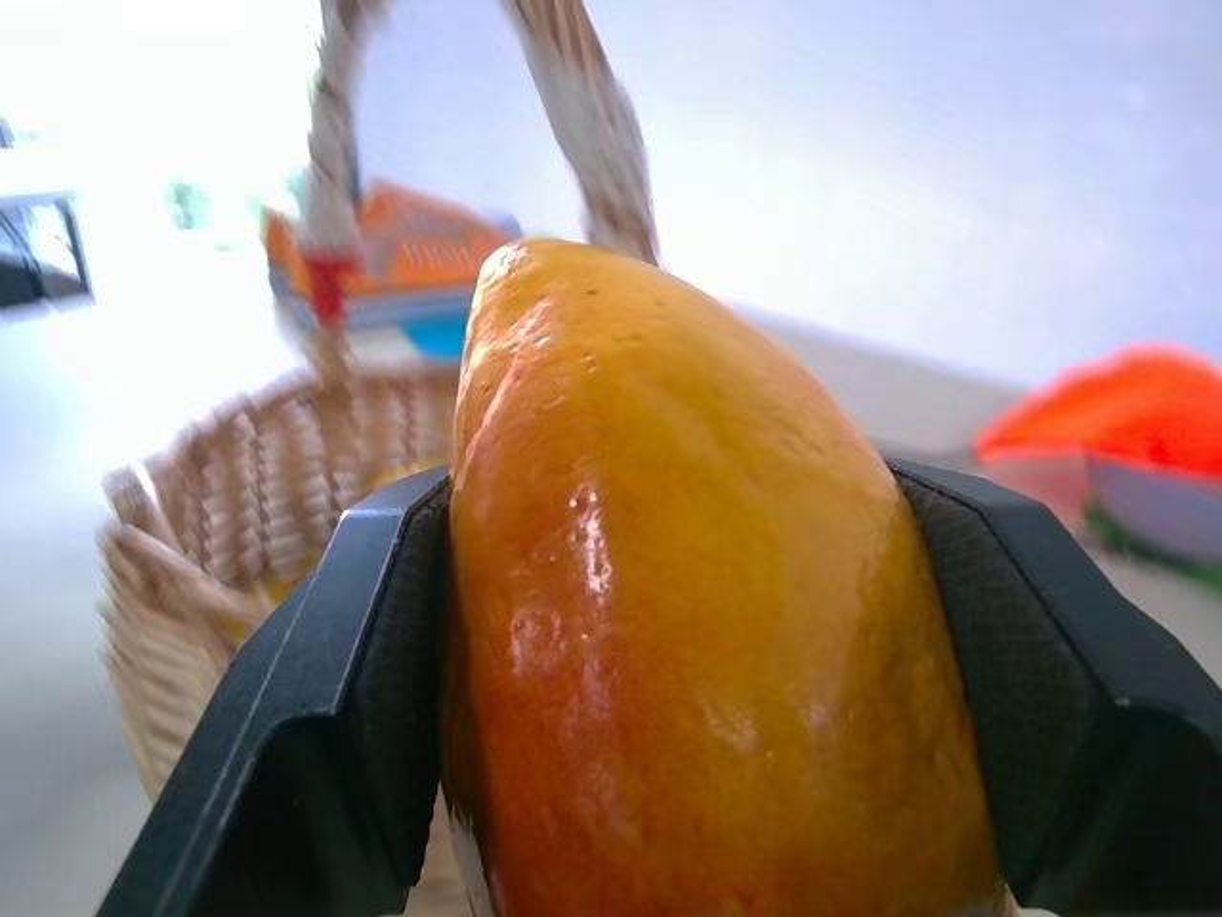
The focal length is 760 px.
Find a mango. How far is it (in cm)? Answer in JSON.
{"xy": [707, 717], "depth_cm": 6.0}
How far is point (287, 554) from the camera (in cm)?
30.1
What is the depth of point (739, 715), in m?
0.06
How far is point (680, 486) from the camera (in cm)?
6.9
